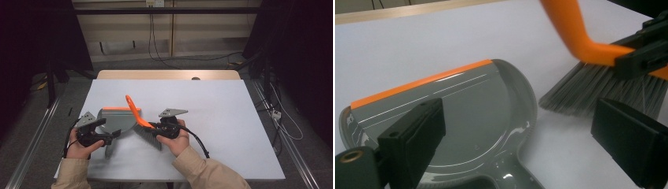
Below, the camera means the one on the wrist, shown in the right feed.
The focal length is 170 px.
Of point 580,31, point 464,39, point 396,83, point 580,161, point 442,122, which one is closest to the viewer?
point 442,122

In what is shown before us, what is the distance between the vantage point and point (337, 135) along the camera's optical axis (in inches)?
6.31

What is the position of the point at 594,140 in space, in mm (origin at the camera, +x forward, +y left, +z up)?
(188, -103, -51)

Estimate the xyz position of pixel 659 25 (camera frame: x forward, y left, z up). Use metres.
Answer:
(0.162, -0.151, 0.066)

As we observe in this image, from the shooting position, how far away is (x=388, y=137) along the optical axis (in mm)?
58

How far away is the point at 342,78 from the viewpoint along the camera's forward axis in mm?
207

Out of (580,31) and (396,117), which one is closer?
(580,31)

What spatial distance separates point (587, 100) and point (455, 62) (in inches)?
7.14

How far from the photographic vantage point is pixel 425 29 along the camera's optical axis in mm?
305

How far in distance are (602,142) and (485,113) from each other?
0.130 metres

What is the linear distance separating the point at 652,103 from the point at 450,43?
11.08 inches

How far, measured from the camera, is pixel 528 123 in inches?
7.65

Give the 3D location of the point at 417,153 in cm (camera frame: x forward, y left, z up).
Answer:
(6.7, 3.4, -2.3)

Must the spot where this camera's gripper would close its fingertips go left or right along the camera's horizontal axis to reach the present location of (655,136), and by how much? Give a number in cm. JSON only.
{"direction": "right", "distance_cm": 4.5}

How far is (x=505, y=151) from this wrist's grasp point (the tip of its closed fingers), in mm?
71

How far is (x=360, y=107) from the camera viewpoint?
17.5cm

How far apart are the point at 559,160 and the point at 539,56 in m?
0.176

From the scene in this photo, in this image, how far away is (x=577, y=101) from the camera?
6.87 inches

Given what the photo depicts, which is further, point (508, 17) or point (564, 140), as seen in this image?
point (508, 17)

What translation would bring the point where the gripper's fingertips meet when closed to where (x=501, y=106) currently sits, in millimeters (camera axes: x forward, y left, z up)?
(91, 9, -7)

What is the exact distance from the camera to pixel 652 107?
17.9 centimetres

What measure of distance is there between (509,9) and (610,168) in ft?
1.245

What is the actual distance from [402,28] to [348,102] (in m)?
0.167

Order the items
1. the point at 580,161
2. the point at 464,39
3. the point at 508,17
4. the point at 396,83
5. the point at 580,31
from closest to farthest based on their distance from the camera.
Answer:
the point at 580,31 → the point at 580,161 → the point at 396,83 → the point at 464,39 → the point at 508,17

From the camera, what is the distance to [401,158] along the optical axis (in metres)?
0.060

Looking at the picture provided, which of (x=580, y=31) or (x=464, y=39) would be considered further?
(x=464, y=39)

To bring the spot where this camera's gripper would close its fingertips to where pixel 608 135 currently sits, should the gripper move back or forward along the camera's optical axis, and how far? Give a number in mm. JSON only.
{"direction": "back", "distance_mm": 33}
